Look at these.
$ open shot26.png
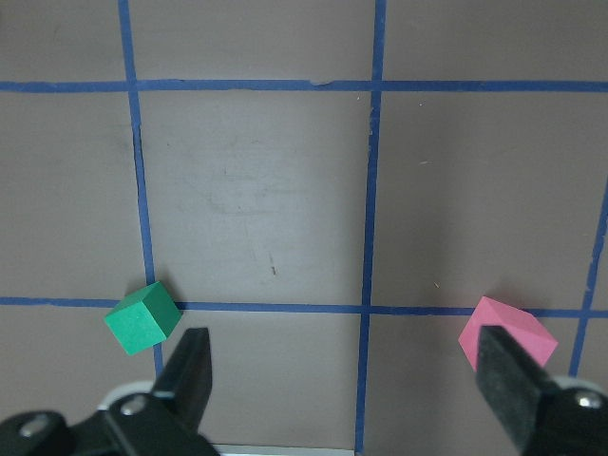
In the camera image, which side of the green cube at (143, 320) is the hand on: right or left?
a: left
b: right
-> b: right
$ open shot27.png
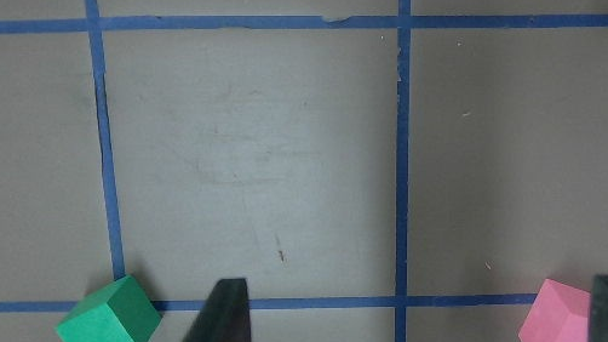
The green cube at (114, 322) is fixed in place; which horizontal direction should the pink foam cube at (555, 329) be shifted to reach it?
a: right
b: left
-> b: left
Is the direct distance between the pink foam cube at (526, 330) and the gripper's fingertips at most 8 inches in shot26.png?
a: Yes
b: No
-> b: No
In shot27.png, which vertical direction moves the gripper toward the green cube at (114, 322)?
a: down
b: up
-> a: down
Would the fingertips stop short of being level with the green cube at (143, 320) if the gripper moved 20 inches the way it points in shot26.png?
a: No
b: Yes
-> a: No
